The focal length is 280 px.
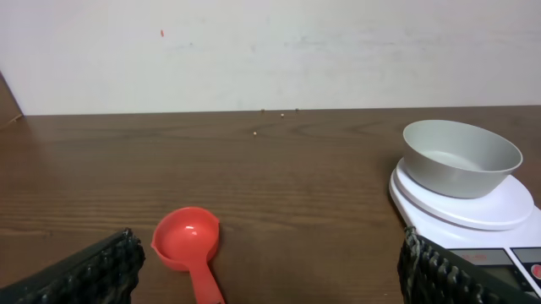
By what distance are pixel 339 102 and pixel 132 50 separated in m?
0.442

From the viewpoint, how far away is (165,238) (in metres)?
0.281

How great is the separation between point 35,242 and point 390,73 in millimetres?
641

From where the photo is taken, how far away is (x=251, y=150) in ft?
1.524

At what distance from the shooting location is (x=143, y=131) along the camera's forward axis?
534 mm

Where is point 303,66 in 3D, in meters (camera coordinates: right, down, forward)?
(0.061, -0.178, 0.565)

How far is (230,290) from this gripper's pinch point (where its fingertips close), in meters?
0.187

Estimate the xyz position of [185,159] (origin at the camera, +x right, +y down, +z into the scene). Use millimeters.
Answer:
(-143, 11, 447)

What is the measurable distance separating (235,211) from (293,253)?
9.3 centimetres

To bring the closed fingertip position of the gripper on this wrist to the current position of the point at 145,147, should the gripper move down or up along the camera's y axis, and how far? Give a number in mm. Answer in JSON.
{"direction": "up", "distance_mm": 43}

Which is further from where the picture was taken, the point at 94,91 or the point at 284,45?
the point at 94,91

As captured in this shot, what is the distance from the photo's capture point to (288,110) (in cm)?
61.3

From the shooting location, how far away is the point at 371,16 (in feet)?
1.704

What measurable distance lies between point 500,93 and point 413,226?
52.5cm

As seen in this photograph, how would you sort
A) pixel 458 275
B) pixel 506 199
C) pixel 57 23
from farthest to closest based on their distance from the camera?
pixel 57 23 → pixel 506 199 → pixel 458 275

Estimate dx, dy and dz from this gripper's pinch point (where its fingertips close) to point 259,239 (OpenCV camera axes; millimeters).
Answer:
(-14, 63, 209)

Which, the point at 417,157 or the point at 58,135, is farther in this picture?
the point at 58,135

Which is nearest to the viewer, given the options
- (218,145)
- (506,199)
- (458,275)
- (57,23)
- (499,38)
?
(458,275)

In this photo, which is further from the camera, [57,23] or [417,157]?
[57,23]

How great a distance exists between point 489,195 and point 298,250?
22.1 cm

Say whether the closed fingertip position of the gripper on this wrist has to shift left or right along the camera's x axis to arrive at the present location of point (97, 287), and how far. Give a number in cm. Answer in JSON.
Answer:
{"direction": "left", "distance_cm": 5.0}

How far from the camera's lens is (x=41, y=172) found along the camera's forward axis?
42.1 centimetres

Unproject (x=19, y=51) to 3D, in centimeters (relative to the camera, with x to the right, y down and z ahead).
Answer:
(-50.4, -19.9, 53.9)

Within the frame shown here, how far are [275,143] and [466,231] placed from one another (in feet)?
0.979

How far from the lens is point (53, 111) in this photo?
60.5 centimetres

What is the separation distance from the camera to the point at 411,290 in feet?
0.301

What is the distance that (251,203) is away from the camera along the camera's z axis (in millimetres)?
353
